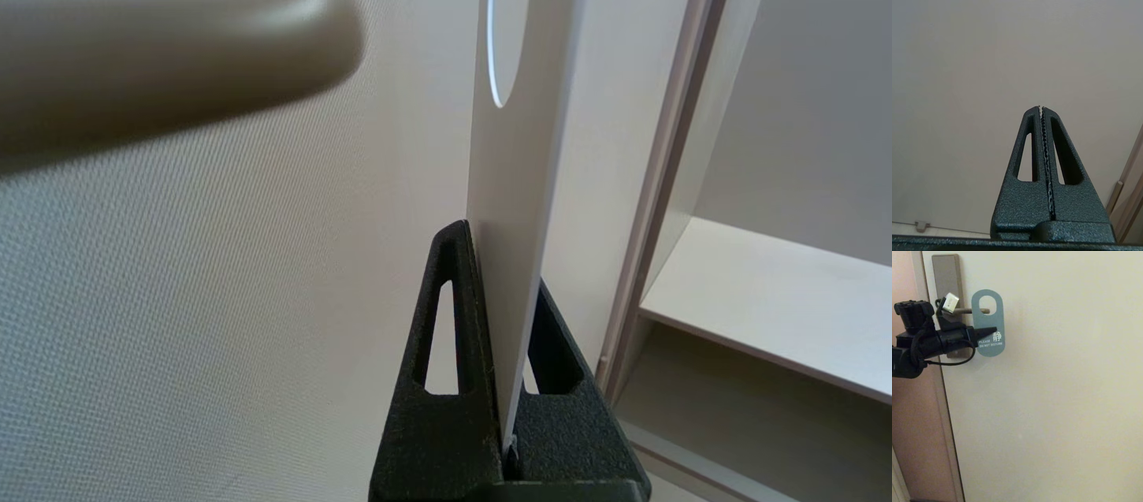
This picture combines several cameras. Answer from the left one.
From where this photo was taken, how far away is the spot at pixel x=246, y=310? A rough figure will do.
~19cm
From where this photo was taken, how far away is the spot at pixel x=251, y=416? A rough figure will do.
~21cm
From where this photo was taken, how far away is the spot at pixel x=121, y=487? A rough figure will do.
~17cm
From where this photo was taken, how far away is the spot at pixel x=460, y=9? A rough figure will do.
~25cm
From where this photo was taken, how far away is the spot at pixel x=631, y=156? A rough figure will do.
~66cm
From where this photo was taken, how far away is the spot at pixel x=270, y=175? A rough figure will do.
~18cm
